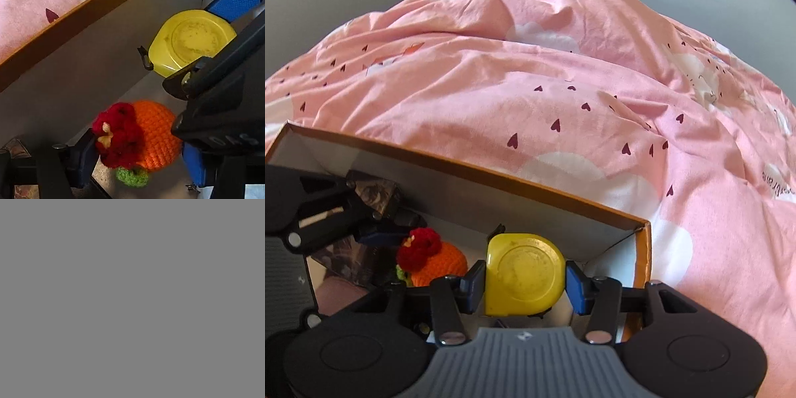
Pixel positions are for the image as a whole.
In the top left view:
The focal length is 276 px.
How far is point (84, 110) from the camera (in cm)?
19.2
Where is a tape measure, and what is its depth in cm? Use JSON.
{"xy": [190, 44], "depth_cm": 16.1}
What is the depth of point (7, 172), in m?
0.08
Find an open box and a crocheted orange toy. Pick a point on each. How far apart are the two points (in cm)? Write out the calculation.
Open box: at (32, 48), depth ≈ 11.8 cm
Crocheted orange toy: at (157, 140), depth ≈ 13.4 cm
Difference in the image plane ≈ 7.3 cm
Depth difference = 13.4 - 11.8 = 1.6 cm
Total distance = √(difference in the image plane² + depth difference²) = √(7.3² + 1.6²) = 7.5 cm
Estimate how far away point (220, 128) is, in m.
0.07
